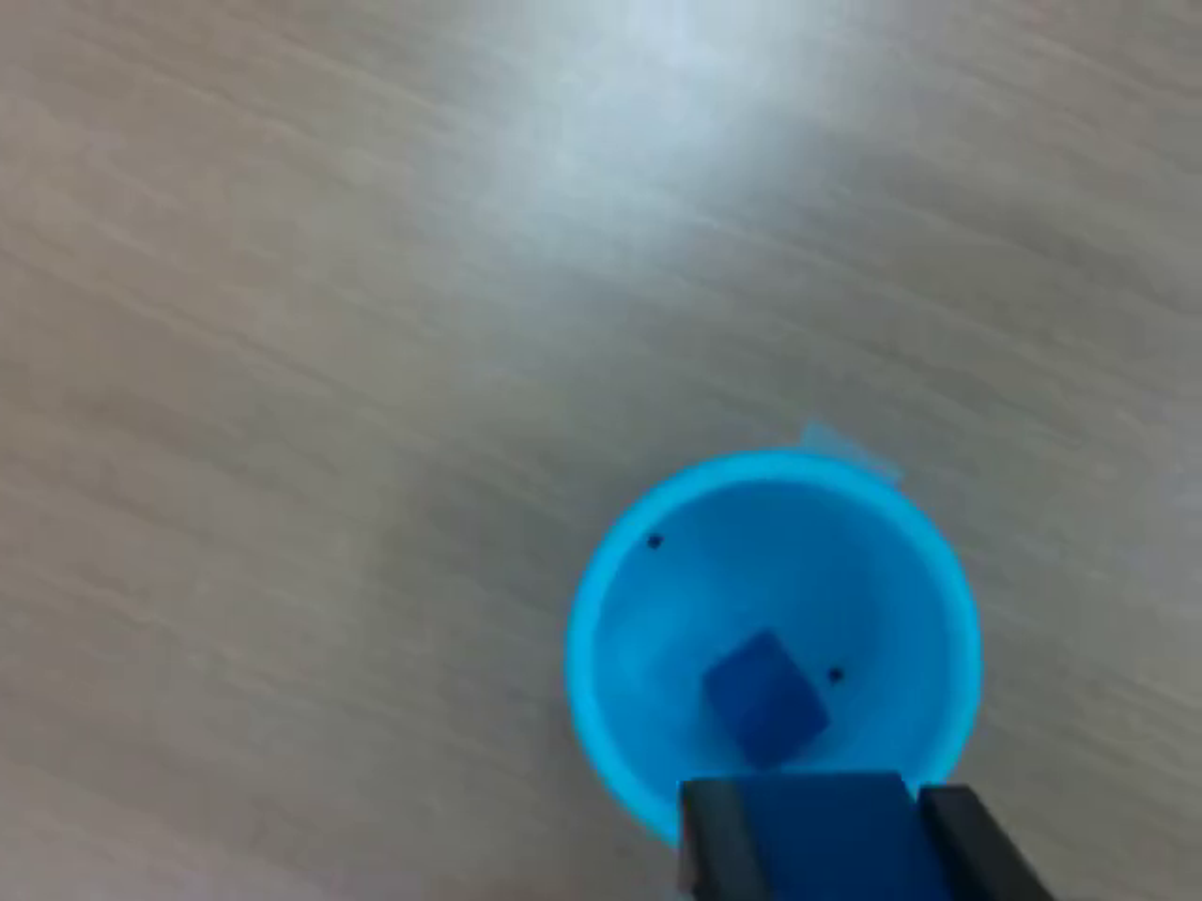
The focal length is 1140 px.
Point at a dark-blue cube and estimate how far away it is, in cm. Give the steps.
Location: (770, 708)
Edges: (729, 653), (799, 750)
Size in the image = √((799 − 729)² + (750 − 653)²) = 120 px
Real size ≈ 3.4 cm
Depth = focal length × real size ÷ size in the image = 1140 × 3.4 ÷ 120 = 32.3 cm
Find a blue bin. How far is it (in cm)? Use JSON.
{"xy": [791, 543], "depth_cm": 34.1}
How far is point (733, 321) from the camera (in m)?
0.345
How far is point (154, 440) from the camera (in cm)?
35.2
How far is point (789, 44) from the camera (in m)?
0.341
